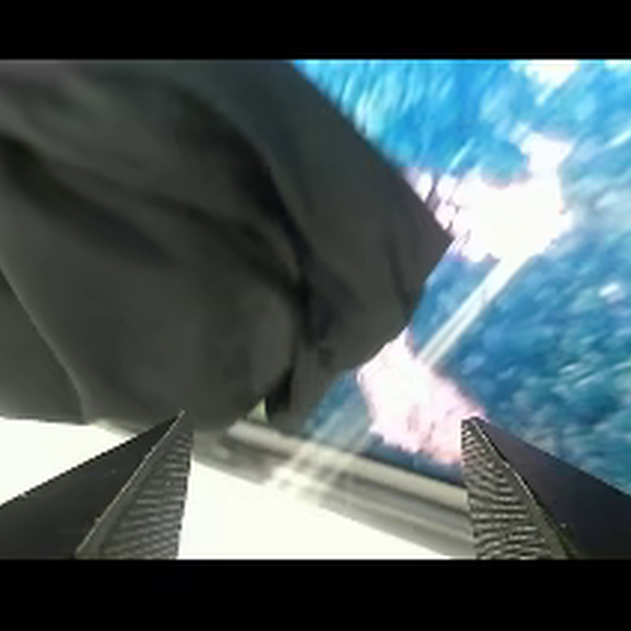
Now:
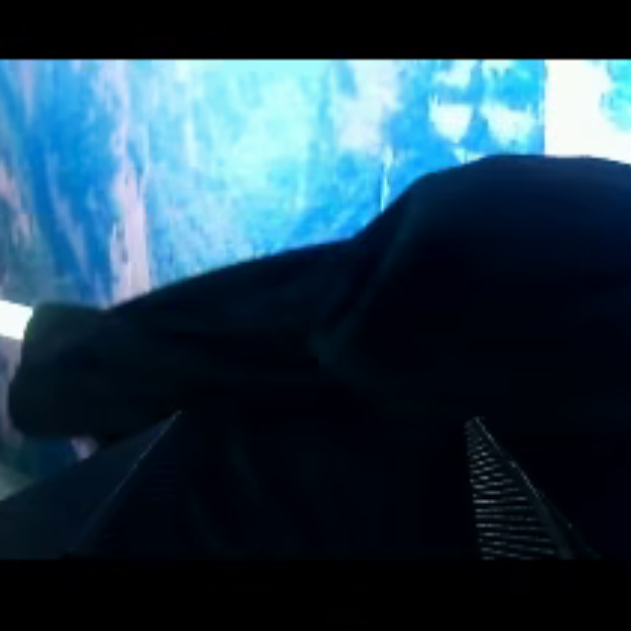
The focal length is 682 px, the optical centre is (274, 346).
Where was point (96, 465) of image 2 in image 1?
on the gripper
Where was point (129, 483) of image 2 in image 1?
on the gripper
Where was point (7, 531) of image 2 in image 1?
on the gripper
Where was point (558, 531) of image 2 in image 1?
on the gripper
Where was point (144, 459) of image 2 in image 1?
on the gripper
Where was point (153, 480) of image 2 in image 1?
on the gripper
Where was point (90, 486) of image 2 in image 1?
on the gripper
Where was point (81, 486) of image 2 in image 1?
on the gripper
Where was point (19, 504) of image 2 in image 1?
on the gripper
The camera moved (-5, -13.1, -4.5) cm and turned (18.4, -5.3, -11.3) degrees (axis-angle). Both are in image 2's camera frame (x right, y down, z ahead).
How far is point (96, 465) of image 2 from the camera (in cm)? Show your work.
Same point in image 1: it moves with the camera, so can't triangulate
Depth ≈ 13.9 cm
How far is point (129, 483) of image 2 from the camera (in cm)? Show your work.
Same point in image 1: it moves with the camera, so can't triangulate
Depth ≈ 14.1 cm
